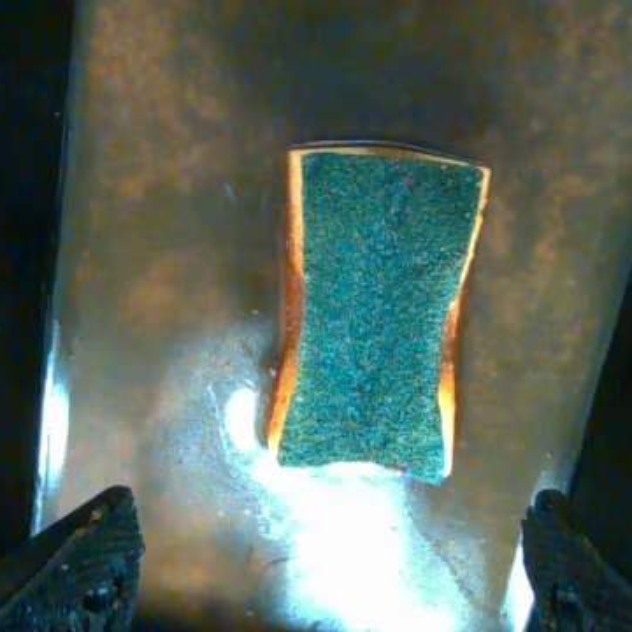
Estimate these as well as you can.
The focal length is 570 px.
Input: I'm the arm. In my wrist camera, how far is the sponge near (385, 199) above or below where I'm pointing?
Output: You need 0.036 meters up.
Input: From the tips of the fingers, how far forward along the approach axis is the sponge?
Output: Around 0.070 meters to go.
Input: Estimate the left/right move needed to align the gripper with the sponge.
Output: 0.014 meters to the right, approximately.
